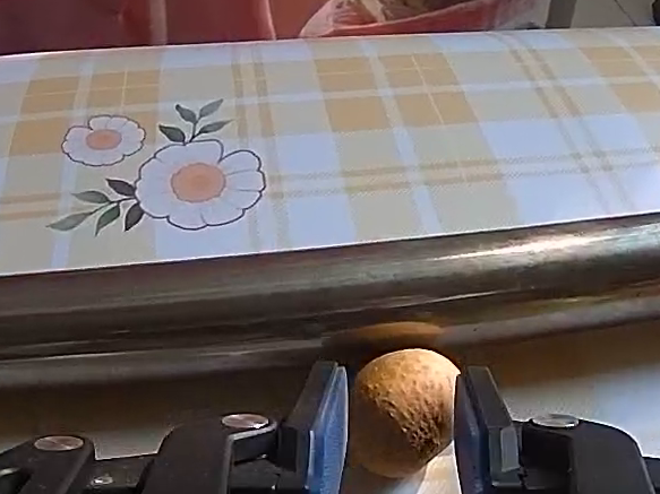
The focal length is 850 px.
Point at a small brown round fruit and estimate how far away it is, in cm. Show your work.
Location: (401, 405)
Endpoints: (395, 477), (407, 350)
Apparent size = sqrt((407 - 395)^2 + (477 - 350)^2) = 128 px
Actual size: about 2.8 cm
Distance = focal length * actual size / apparent size = 850 * 2.8 / 128 = 18.6 cm
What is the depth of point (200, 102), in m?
0.280
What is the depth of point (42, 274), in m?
0.179
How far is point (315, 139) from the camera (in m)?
0.268
